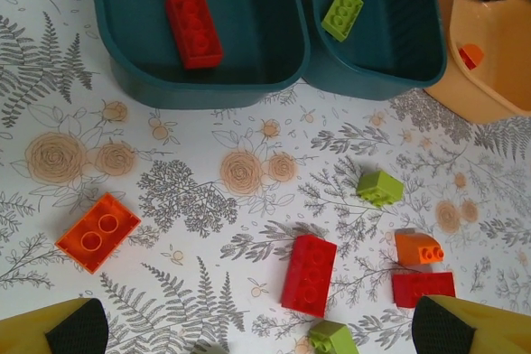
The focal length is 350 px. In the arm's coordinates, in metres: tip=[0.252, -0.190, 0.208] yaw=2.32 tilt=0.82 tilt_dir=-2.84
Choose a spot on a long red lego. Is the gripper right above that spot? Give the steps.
Long red lego: pixel (413, 285)
Where the gripper would land: (150, 293)
Error right in the image ≈ 0.245 m
Error up in the image ≈ 0.003 m
Image right, in the arm's axes = (cos(yaw), sin(yaw)) = (cos(2.32), sin(2.32)) = (-0.681, 0.732)
Image up, in the arm's axes = (-sin(yaw), cos(yaw)) = (-0.732, -0.681)
Move = error right · image right + error up · image up = 0.245 · (-0.681, 0.732) + 0.003 · (-0.732, -0.681) = (-0.169, 0.177) m
Goal = tip + move = (0.252, -0.190) + (-0.169, 0.177) = (0.083, -0.013) m
Distance to move = √((-0.169)² + 0.177²) = 0.245 m
Lined up (within 0.02 m)? 0.245 ≥ 0.02, so no
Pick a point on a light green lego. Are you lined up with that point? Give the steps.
Light green lego: pixel (338, 22)
Where the gripper would land: (150, 293)
Error right in the image ≈ 0.179 m
Error up in the image ≈ 0.282 m
Image right, in the arm's axes = (cos(yaw), sin(yaw)) = (cos(2.32), sin(2.32)) = (-0.681, 0.732)
Image up, in the arm's axes = (-sin(yaw), cos(yaw)) = (-0.732, -0.681)
Move = error right · image right + error up · image up = 0.179 · (-0.681, 0.732) + 0.282 · (-0.732, -0.681) = (-0.328, -0.061) m
Goal = tip + move = (0.252, -0.190) + (-0.328, -0.061) = (-0.076, -0.251) m
Distance to move = √((-0.328)² + (-0.061)²) = 0.334 m
Lined up (within 0.02 m)? 0.334 ≥ 0.02, so no
